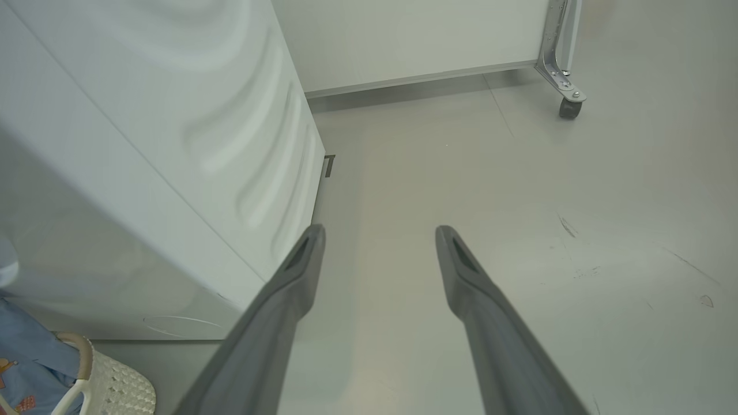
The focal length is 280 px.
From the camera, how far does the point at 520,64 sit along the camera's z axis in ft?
2.258

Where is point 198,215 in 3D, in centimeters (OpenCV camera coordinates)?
(-15.1, 1.0, 25.5)

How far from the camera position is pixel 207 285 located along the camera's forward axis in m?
0.262

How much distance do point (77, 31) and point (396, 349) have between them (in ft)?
1.398

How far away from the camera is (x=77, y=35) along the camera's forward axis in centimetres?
16.6

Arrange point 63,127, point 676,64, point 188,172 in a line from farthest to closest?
1. point 676,64
2. point 188,172
3. point 63,127

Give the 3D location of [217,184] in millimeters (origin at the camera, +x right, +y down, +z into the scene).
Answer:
(-149, -20, 286)

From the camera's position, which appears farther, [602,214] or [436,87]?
[436,87]

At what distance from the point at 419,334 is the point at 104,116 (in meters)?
0.394

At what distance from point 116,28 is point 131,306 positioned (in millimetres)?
272

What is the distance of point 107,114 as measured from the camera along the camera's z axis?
18.3 centimetres

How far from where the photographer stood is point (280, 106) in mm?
443

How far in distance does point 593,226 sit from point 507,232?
13.3 cm

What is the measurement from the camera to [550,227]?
17.91 inches

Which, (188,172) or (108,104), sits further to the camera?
(188,172)

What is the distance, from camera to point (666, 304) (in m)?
0.347

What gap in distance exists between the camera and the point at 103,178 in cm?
17.7

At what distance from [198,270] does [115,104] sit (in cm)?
14.2

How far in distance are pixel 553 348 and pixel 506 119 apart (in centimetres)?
51.0

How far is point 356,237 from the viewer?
0.514 metres

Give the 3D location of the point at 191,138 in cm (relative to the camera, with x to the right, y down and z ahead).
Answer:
(-15.7, -6.0, 25.5)

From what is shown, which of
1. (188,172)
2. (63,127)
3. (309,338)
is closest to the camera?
(63,127)

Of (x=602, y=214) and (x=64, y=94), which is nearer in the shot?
(x=64, y=94)
